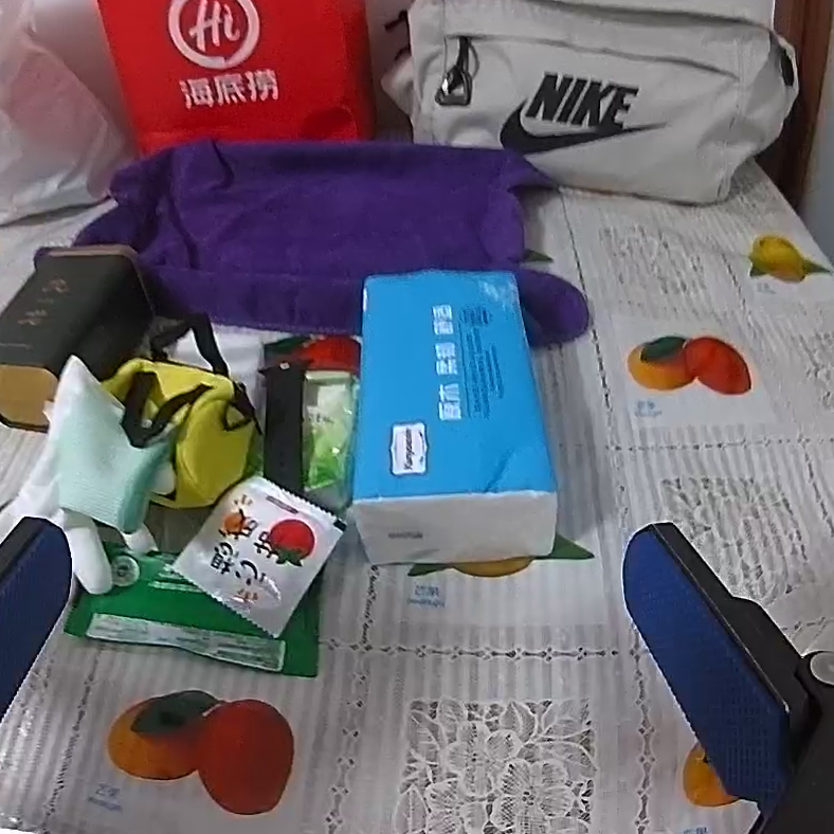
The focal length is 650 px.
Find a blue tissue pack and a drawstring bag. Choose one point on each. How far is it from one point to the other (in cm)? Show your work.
Blue tissue pack: at (454, 479), depth ≈ 26.4 cm
Drawstring bag: at (207, 409), depth ≈ 30.9 cm
Difference in the image plane ≈ 11.4 cm
Depth difference = 30.9 - 26.4 = 4.5 cm
Distance = √(difference in the image plane² + depth difference²) = √(11.4² + 4.5²) = 12.3 cm
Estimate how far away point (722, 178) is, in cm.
49.0
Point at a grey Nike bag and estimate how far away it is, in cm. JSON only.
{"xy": [637, 88], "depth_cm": 47.1}
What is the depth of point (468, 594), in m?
0.28
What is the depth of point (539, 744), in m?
0.22
